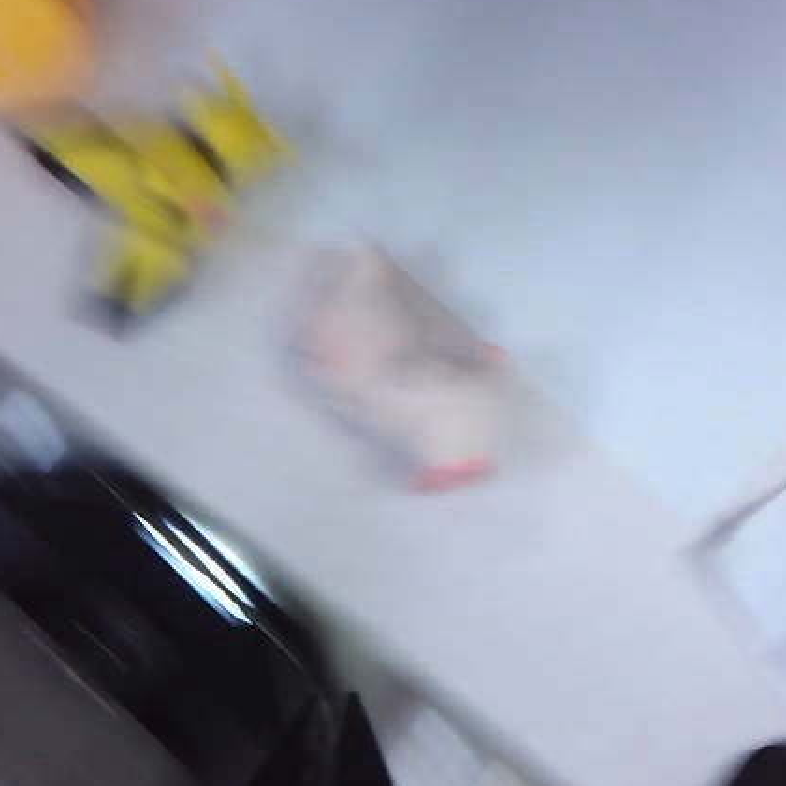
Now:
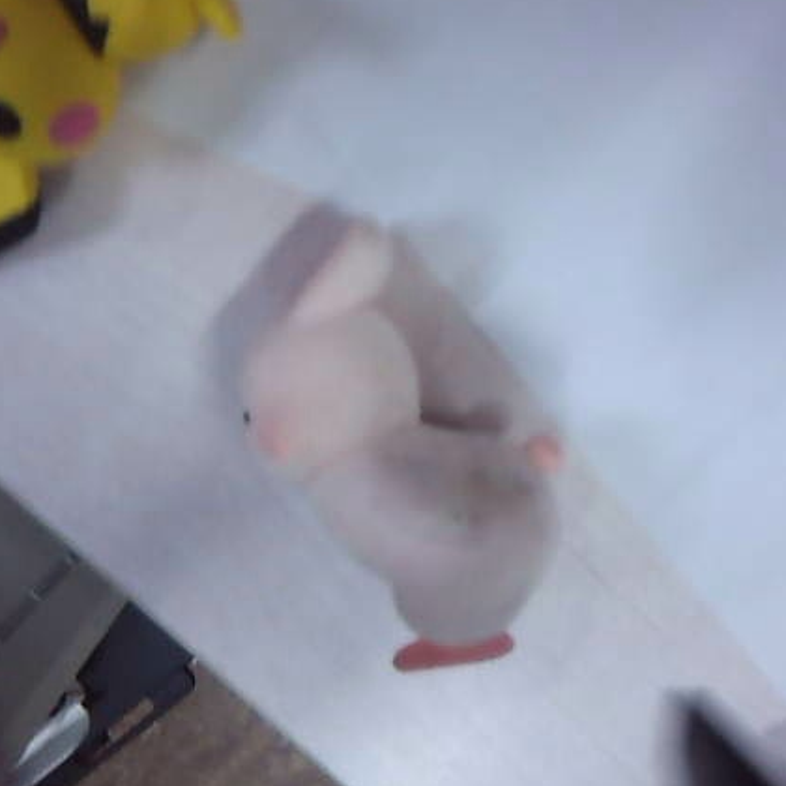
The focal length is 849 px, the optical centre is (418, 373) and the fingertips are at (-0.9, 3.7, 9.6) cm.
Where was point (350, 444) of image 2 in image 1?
[382, 356]
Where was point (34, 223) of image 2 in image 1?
[189, 289]
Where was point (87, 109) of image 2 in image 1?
[222, 211]
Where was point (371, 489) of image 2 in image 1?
[392, 379]
